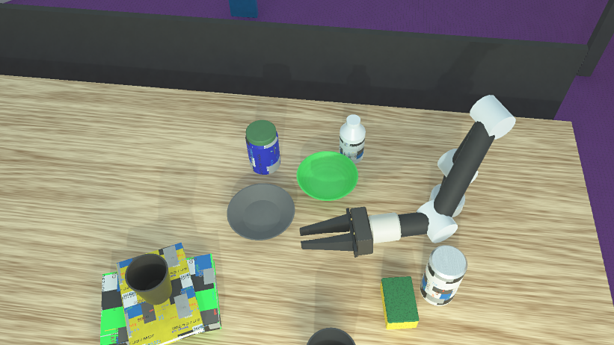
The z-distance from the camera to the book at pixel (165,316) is 94.9cm.
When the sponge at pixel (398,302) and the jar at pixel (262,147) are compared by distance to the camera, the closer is the sponge.
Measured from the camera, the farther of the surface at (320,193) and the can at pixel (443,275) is the surface at (320,193).
